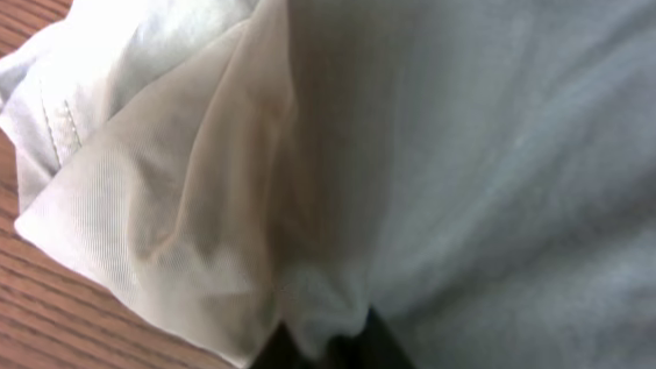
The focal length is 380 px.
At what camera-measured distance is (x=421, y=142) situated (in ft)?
0.377

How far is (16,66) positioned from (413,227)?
0.128 metres

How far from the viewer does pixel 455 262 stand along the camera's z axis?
0.119 metres

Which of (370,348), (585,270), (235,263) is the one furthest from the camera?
(585,270)

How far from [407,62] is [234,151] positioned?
0.058 metres

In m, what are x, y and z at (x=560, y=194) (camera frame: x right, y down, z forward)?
(0.077, 0.003, 0.123)

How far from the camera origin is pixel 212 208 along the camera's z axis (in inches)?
4.02

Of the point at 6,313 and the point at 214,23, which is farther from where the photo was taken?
the point at 6,313

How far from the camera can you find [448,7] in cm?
11.5

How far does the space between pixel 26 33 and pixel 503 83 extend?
6.70 inches

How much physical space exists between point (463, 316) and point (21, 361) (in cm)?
15.4

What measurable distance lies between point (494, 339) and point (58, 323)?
0.151 m

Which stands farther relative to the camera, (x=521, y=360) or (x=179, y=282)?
(x=521, y=360)

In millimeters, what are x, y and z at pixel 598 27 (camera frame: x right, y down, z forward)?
(89, -51, 121)

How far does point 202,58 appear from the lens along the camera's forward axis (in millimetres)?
109

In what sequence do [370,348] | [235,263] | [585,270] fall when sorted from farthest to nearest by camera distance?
[585,270] > [235,263] > [370,348]

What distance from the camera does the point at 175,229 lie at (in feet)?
0.336

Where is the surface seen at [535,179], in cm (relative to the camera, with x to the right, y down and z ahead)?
(6.8, -0.2, 12.2)

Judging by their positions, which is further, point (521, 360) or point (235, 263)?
point (521, 360)

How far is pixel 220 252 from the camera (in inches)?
4.00

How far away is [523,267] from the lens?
121 mm

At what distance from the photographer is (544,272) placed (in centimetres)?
12.2

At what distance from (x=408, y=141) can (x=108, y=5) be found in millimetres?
96
